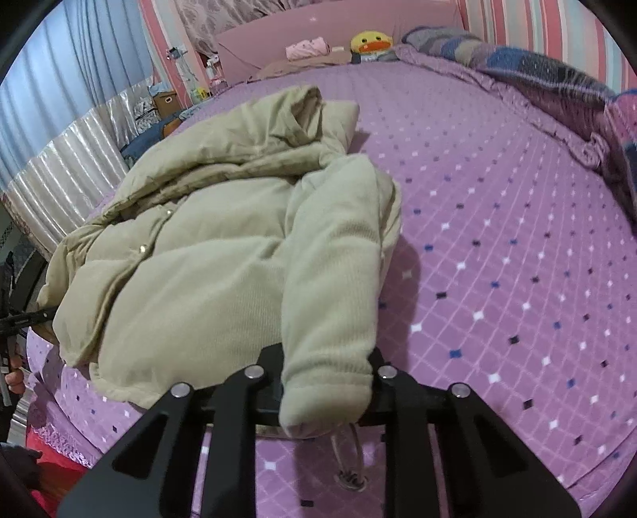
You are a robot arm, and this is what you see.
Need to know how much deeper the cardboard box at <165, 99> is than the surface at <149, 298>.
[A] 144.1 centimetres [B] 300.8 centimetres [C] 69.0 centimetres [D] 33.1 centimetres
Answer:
[A] 144.1 centimetres
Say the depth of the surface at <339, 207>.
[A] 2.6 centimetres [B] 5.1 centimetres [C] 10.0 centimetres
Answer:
[C] 10.0 centimetres
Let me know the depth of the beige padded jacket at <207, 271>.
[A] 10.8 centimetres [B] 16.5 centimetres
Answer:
[B] 16.5 centimetres
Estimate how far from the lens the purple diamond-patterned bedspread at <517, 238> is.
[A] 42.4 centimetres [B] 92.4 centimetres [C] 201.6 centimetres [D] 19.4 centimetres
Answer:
[D] 19.4 centimetres
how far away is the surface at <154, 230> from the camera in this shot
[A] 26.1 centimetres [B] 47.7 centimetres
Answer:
[A] 26.1 centimetres
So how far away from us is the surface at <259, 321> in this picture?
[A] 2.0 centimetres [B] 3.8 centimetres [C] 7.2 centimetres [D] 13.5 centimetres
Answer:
[D] 13.5 centimetres
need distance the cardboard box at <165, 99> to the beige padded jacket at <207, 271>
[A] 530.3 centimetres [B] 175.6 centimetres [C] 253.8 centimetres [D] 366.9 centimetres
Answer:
[C] 253.8 centimetres
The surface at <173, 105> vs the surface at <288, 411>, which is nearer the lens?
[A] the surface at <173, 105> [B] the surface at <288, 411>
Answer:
[B] the surface at <288, 411>
